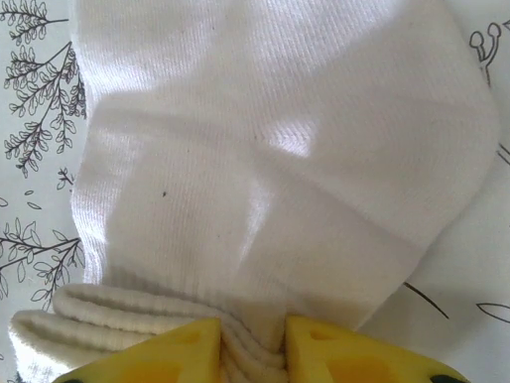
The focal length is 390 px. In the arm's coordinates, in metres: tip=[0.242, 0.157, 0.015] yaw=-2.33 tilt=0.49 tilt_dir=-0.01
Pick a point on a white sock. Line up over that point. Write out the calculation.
White sock: at (267, 148)
Where the gripper would land: (254, 334)
Gap right in the picture ≈ 0.004 m
Gap up in the picture ≈ 0.044 m
Picture right, in the arm's axes = (cos(yaw), sin(yaw)) = (cos(-2.33), sin(-2.33)) = (-0.688, -0.725)
Picture up, in the arm's axes = (-sin(yaw), cos(yaw)) = (0.725, -0.688)
Move = gap right × picture right + gap up × picture up = 0.004 × (-0.688, -0.725) + 0.044 × (0.725, -0.688) = (0.029, -0.033) m
New position = tip + move = (0.242, 0.157) + (0.029, -0.033) = (0.271, 0.124) m
Length of the move = √(0.029² + (-0.033)²) = 0.044 m
Lined up before the move (within 0.02 m)? 0.044 ≥ 0.02, so no
